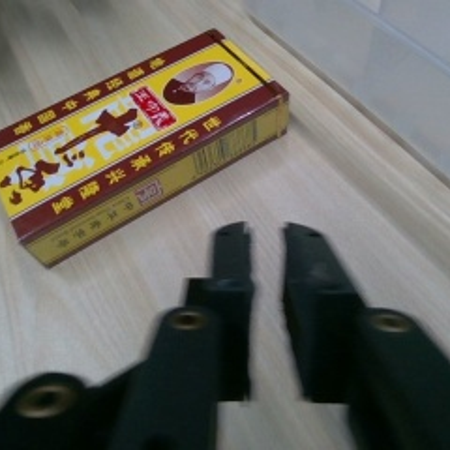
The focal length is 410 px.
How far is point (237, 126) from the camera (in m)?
0.167
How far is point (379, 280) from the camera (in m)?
0.151
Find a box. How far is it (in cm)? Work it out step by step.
Pixel: (126, 141)
Endpoints: (3, 208), (268, 80)
Size in the image = √((268 - 3)² + (208 - 80)²) = 294 px
Real size ≈ 11.8 cm
Distance from the camera = focal length × real size / size in the image = 410 × 11.8 / 294 = 16.5 cm
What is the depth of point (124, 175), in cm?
15.6
